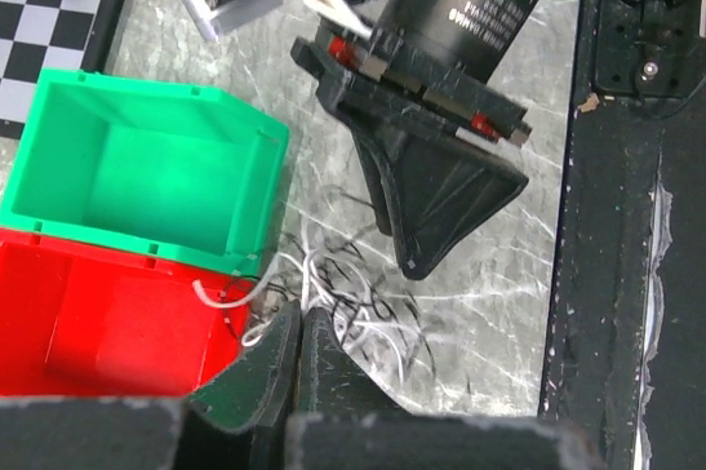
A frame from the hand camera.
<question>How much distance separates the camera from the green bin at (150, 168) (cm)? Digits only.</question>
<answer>42.6</answer>
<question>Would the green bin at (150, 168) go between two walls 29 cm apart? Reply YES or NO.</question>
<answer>YES</answer>
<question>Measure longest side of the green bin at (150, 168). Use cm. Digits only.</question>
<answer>18.6</answer>
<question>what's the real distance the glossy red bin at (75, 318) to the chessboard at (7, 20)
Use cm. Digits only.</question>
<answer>27.7</answer>
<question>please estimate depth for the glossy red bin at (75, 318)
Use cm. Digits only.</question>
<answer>41.6</answer>
